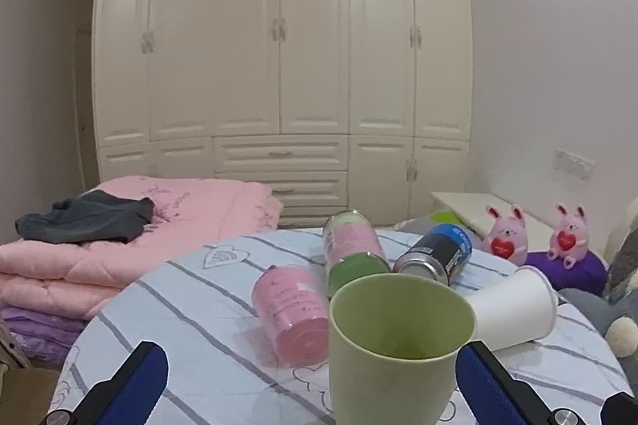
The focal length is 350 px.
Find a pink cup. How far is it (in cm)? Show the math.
Location: (289, 304)
Edge pixels: (272, 266), (316, 362)
Apparent size = √((316 − 272)² + (362 − 266)²) = 106 px
Actual size ≈ 9.0 cm
Distance = focal length × actual size ÷ apparent size = 350 × 9.0 ÷ 106 = 29.7 cm
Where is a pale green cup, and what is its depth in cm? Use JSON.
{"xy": [397, 330], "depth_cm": 21.7}
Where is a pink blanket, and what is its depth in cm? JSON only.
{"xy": [71, 281], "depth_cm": 80.9}
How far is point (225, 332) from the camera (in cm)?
31.4
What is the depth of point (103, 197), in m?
1.136
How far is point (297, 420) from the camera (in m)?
0.221
